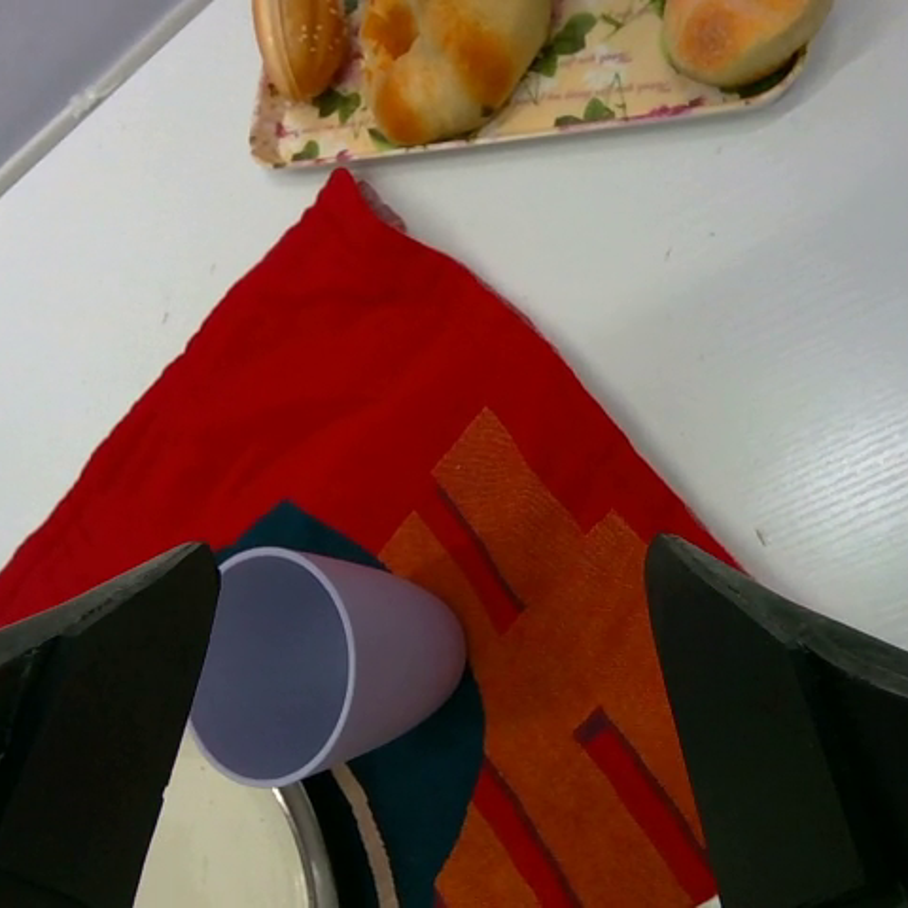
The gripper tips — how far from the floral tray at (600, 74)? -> That's about 28.7 cm.
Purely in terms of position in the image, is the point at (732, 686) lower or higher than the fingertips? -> The point at (732, 686) is lower in the image.
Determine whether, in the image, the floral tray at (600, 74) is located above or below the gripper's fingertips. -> In the image, the floral tray at (600, 74) is above the gripper's fingertips.
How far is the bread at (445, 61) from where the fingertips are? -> 27.8 cm from the fingertips.
